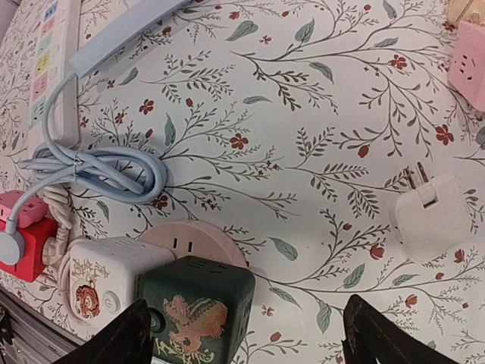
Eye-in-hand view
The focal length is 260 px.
Suppose each object is pasted where the other one was. Is the round pink socket now to the left or right of the pink plug cube at [34, 210]? left
In a sideways sweep starting at the far left edge of the camera view, does the gripper line up with the cream plug adapter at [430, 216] after or before its current spot? after
Counting sideways only, which of the pink plug cube at [34, 210] or the cream plug adapter sits farther from the right side of the frame? the pink plug cube
